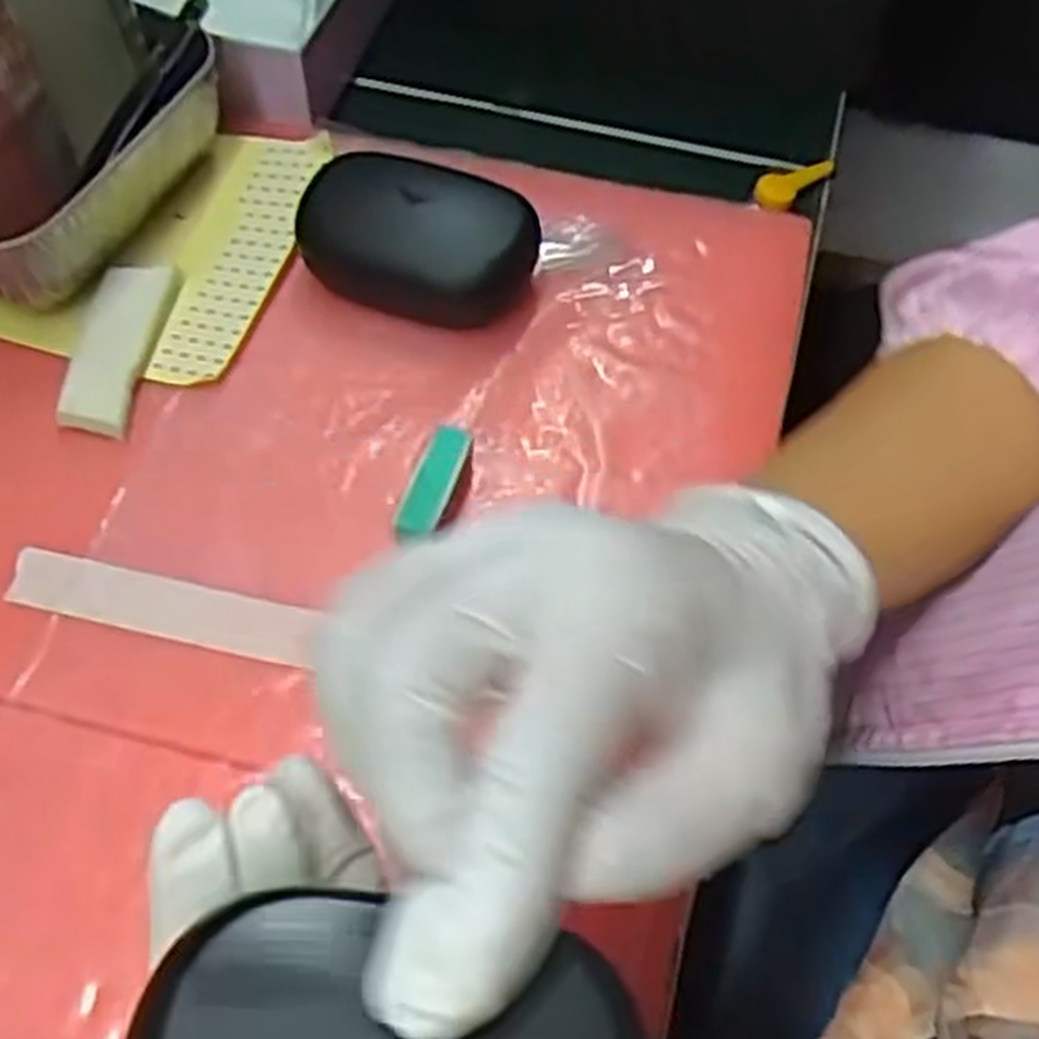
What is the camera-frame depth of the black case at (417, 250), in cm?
40.0
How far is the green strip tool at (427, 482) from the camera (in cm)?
35.5
